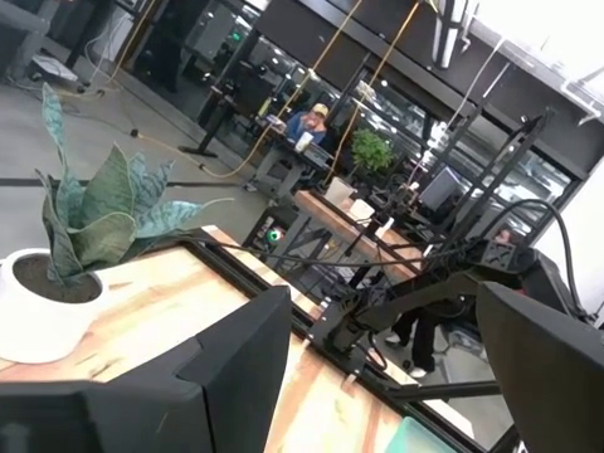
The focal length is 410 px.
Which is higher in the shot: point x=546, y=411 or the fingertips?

The fingertips.

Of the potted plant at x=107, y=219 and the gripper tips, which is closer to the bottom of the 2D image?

The gripper tips.

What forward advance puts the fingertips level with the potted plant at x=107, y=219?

0.226 metres.

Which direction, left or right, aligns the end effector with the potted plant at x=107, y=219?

left

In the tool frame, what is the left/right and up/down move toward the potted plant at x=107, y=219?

Left: 0.211 metres, down: 0.052 metres.

